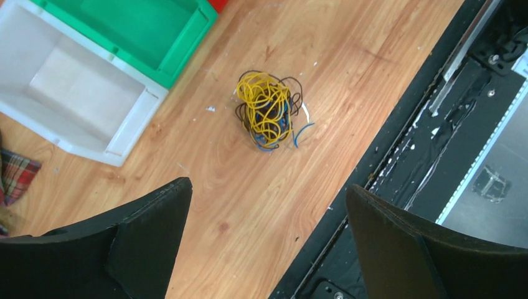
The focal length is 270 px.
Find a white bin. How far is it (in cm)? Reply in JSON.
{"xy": [76, 94], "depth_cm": 37.0}
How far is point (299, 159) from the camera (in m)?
0.40
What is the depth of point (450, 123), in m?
0.42
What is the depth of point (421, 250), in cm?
7.4
